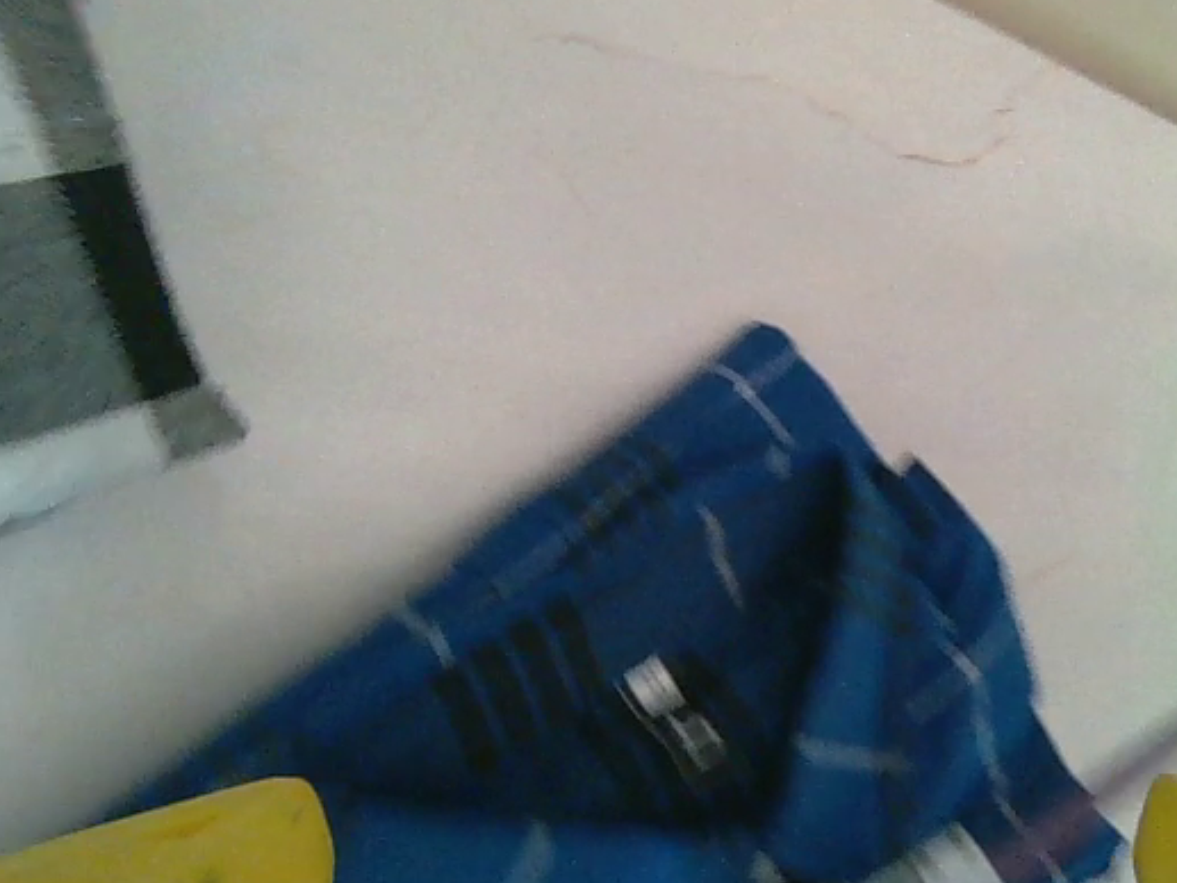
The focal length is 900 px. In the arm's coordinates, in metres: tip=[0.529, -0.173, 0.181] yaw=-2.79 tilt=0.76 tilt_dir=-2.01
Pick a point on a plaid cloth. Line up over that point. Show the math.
Plaid cloth: pixel (101, 399)
Going straight down, the gripper lands at: (409, 678)
Offset right in the image ≈ -0.058 m
Offset up in the image ≈ 0.051 m
Image right, in the arm's axes = (cos(yaw), sin(yaw)) = (cos(-2.79), sin(-2.79)) = (-0.939, -0.344)
Image up, in the arm's axes = (-sin(yaw), cos(yaw)) = (0.344, -0.939)
Move = offset right × image right + offset up × image up = -0.058 × (-0.939, -0.344) + 0.051 × (0.344, -0.939) = (0.072, -0.028) m
Target = tip + move = (0.529, -0.173) + (0.072, -0.028) = (0.601, -0.201) m
Length of the move = √(0.072² + (-0.028)²) = 0.077 m
Lined up before the move (within 0.02 m)? 0.077 ≥ 0.02, so no
